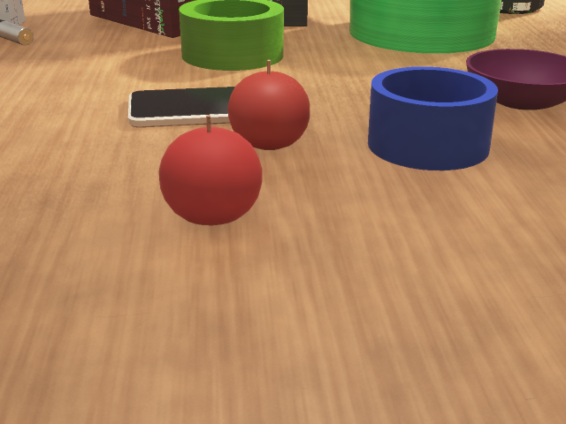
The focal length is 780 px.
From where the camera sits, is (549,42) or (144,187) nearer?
(144,187)

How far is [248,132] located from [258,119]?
1.4 cm

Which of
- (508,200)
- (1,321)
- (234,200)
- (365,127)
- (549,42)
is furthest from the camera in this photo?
(549,42)

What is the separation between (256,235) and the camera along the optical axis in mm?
463

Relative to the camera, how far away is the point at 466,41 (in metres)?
0.811

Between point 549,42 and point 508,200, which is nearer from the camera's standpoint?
point 508,200

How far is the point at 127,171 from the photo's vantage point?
543 mm

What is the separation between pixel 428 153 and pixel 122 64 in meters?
0.359

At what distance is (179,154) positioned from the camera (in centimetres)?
44.6

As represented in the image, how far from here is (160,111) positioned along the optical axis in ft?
2.054

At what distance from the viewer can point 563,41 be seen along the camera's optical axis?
855 millimetres

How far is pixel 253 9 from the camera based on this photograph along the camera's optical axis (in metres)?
0.808

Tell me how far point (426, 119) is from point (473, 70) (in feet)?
0.480

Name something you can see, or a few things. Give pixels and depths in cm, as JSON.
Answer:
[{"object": "battery", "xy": [10, 31], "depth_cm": 82.4}, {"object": "bowl", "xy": [530, 72], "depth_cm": 70.5}]

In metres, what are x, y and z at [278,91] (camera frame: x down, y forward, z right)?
(-0.085, 0.545, -0.003)

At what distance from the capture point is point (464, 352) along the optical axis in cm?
36.3

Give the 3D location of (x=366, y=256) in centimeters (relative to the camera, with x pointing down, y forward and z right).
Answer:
(2.5, 44.1, 4.8)

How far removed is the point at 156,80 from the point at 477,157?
0.319 meters
